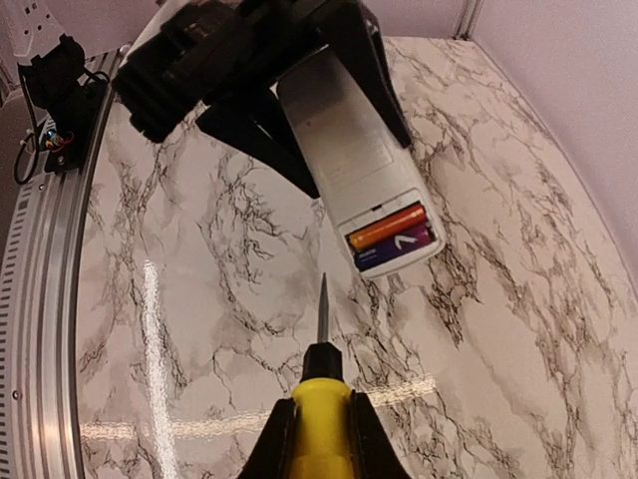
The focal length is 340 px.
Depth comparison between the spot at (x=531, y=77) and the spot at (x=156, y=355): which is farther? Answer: spot at (x=531, y=77)
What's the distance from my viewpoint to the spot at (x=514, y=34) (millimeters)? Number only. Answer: 509
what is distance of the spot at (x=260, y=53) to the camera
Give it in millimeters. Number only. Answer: 139
